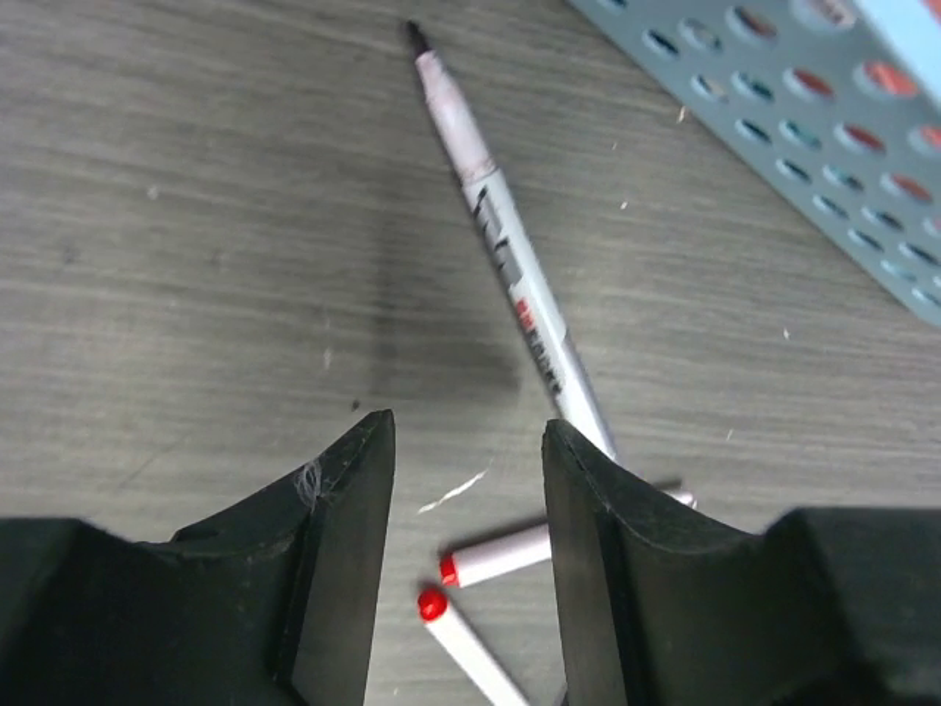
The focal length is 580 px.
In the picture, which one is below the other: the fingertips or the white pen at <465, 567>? The white pen at <465, 567> appears below the fingertips in the picture.
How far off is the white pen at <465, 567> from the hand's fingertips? It measures 52 millimetres.
